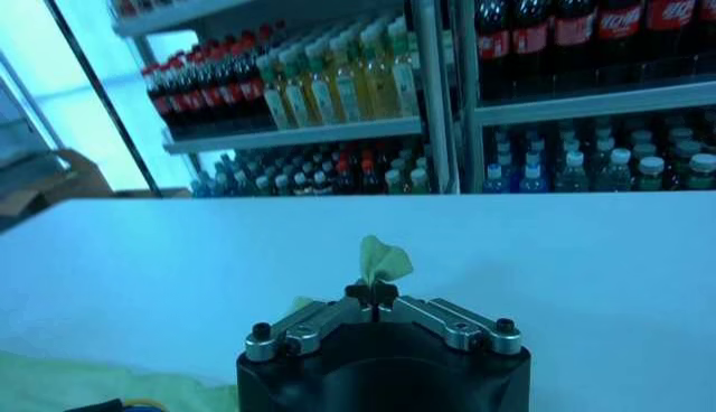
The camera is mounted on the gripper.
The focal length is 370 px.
Point 595,69 — depth?
82.2 cm.
I'm checking: point 586,105 further than 50 cm from the camera?
Yes.
what depth is point 530,92 at
87.7 cm.
what depth is point 300,110 at
100.6 cm.
How far apart, point to point, are point 530,92 and point 595,69?
13.9 cm.
